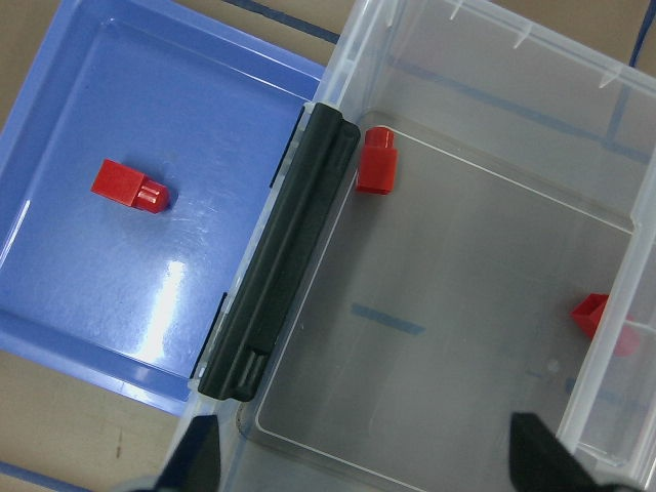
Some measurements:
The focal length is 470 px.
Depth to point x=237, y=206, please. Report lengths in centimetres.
44.2 centimetres
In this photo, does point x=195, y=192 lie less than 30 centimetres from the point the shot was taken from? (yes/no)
no
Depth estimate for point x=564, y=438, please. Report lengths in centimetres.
30.9 centimetres
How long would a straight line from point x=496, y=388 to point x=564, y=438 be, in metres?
0.144 metres
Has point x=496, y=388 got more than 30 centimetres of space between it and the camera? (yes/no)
yes
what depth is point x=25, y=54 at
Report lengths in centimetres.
43.2 centimetres
